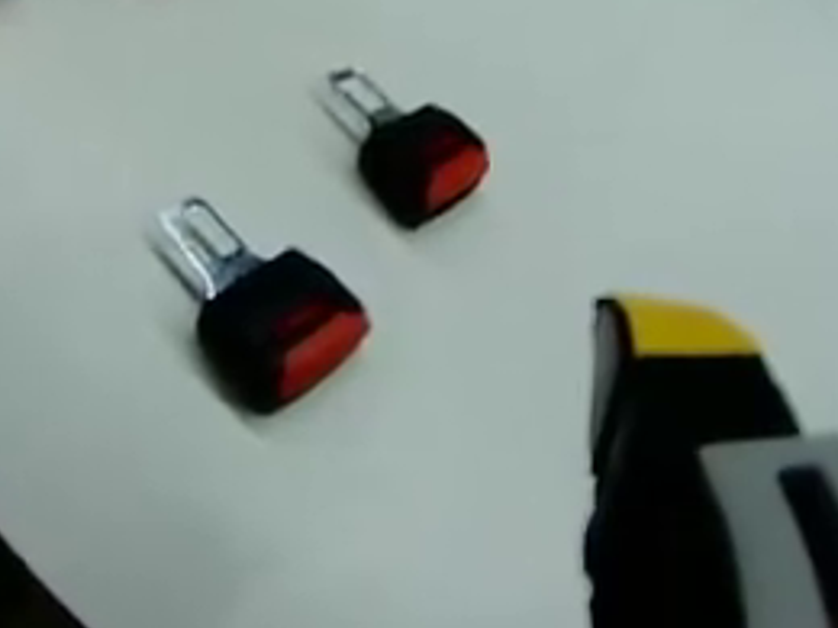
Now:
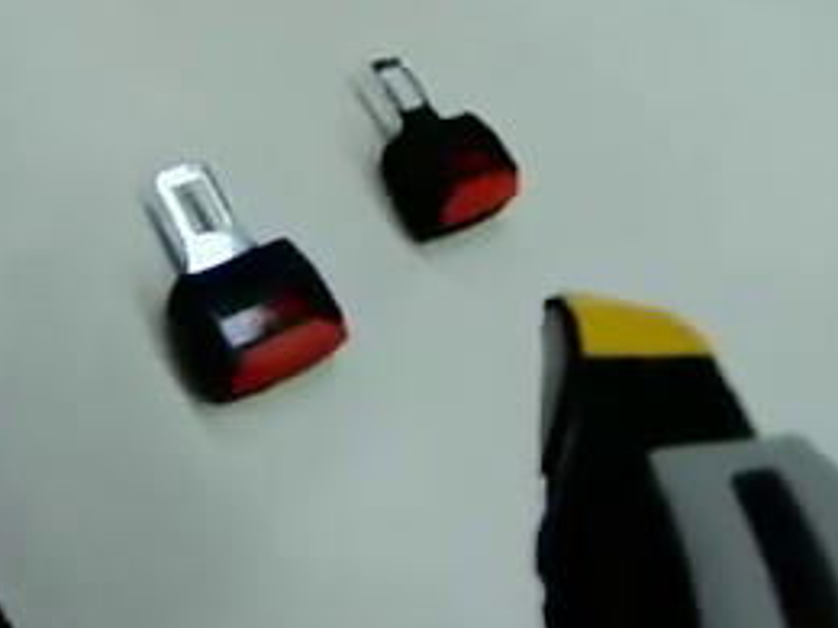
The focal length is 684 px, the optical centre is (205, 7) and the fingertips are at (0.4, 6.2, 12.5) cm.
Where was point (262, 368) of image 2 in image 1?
[301, 372]
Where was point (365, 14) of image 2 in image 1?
[311, 29]
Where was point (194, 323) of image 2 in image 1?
[229, 344]
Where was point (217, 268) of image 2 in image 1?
[234, 288]
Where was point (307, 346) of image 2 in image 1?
[337, 343]
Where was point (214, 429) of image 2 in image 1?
[266, 435]
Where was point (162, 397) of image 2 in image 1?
[210, 415]
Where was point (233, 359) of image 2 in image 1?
[273, 369]
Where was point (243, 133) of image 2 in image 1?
[222, 159]
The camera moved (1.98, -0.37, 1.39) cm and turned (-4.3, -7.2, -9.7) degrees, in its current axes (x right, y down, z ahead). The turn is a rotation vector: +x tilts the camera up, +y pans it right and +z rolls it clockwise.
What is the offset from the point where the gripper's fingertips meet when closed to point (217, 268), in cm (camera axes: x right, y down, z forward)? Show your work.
Same point in image 1: (234, 288)
Lens distortion: large, but it mostly cancels out here
Corrected for the turn = (234, 288) rotated by (4.3, 7.2, 9.7) degrees = (276, 240)
Disparity in x = 276 − 217 = 59 px
Pixels from centre = 276 − 205 = 71 px
Depth = (focal length × move right − pixels from centre × move ahead) ÷ disparity = (684 × 1.98 − 71 × 1.39) ÷ 59 = (1354.32 − 98.69) ÷ 59 = 1255.63 ÷ 59 = 21.3 cm
Right of the camera ≈ 0.4 cm
Down from the camera ≈ 8.5 cm
From the fingertips = (right, down, depth) − fingertips = (0.4, 8.5, 21.3) − (0.4, 6.2, 12.5) = (0.0, 2.3, 8.8) cm
Would the fingertips close on that exact spot? no
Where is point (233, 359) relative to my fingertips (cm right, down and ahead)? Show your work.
Same point in image 1: (273, 369)
Lens distortion: large, but it mostly cancels out here
Corrected for the turn = (273, 369) rotated by (4.3, 7.2, 9.7) degrees = (300, 324)
Disparity in x = 300 − 233 = 67 px
Pixels from centre = 300 − 205 = 95 px
Depth = (focal length × move right − pixels from centre × move ahead) ÷ disparity = (684 × 1.98 − 95 × 1.39) ÷ 67 = (1354.32 − 132.05) ÷ 67 = 1222.27 ÷ 67 = 18.2 cm
Right of the camera ≈ 0.8 cm
Down from the camera ≈ 10.3 cm
From the fingertips = (right, down, depth) − fingertips = (0.8, 10.3, 18.2) − (0.4, 6.2, 12.5) = (0.4, 4.1, 5.7) cm
Would the fingertips close on that exact spot? no
